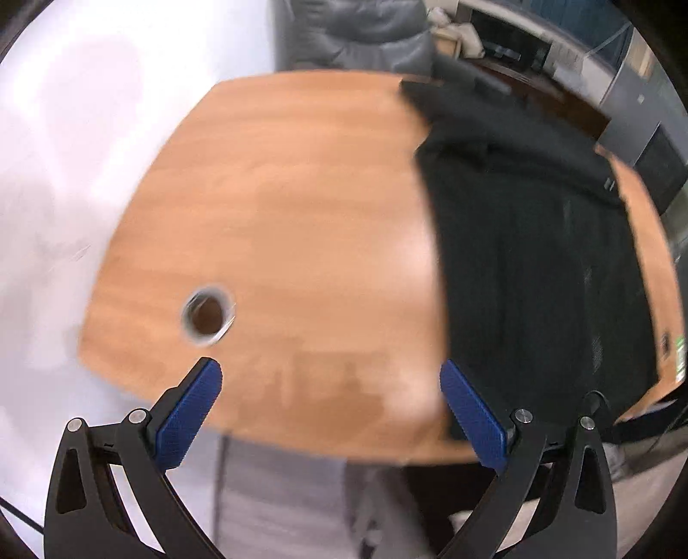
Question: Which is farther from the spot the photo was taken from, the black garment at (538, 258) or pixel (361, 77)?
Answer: pixel (361, 77)

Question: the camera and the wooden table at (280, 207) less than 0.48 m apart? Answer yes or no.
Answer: yes

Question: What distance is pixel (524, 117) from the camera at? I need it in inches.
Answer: about 14.6 in

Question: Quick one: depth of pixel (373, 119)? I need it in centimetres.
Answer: about 37.3 cm

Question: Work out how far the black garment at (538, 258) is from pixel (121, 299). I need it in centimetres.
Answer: about 56.9 cm

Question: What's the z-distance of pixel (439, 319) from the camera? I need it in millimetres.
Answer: about 254 mm

